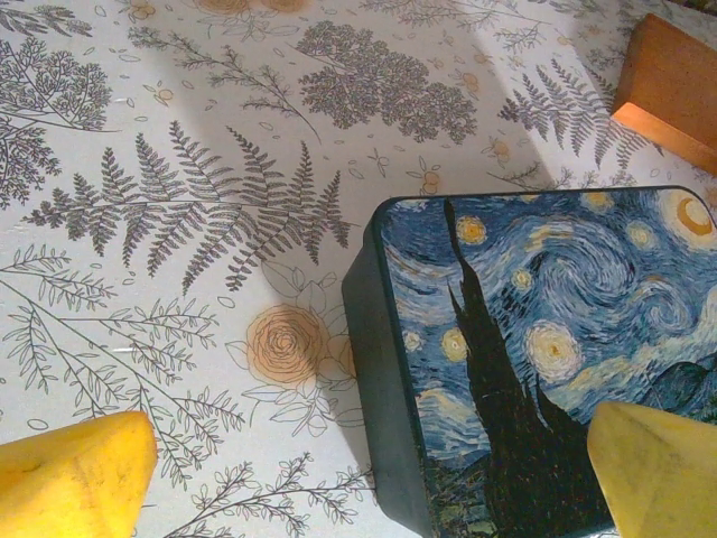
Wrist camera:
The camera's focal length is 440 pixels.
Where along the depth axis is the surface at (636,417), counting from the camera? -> 8.0 cm
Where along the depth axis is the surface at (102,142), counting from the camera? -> 23.0 cm
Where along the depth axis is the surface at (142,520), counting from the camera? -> 17.6 cm
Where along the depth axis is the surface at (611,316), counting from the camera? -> 17.5 cm
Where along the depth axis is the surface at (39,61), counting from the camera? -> 23.9 cm
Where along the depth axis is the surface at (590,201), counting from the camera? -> 19.5 cm
